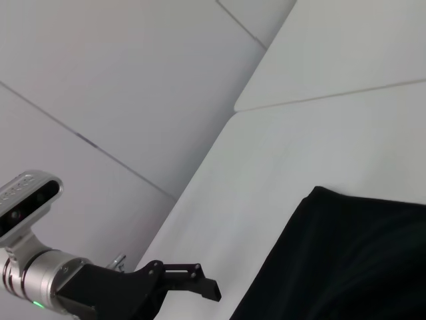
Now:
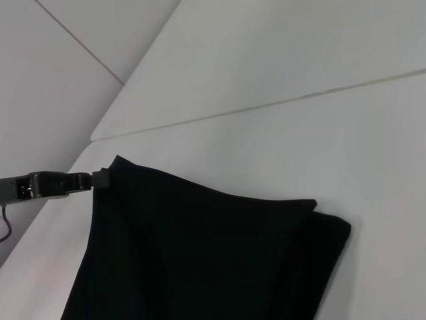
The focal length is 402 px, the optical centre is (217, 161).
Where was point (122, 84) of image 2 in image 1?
[264, 49]
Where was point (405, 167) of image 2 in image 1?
out of view
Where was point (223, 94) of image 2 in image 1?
[401, 59]
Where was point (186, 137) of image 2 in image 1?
[355, 112]
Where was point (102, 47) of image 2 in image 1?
[245, 11]
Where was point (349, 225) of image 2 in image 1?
out of view
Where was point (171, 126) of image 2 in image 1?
[332, 98]
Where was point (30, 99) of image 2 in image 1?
[178, 71]
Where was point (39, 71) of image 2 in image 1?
[186, 41]
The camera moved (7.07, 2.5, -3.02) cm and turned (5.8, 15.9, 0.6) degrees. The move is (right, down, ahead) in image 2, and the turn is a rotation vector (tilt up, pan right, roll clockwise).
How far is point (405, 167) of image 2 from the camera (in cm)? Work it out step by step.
Same point in image 1: out of view, so can't triangulate
Depth by eye ≈ 31.9 cm
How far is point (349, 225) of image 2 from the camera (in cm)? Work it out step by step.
Same point in image 1: out of view, so can't triangulate
Depth by eye ≈ 31.6 cm
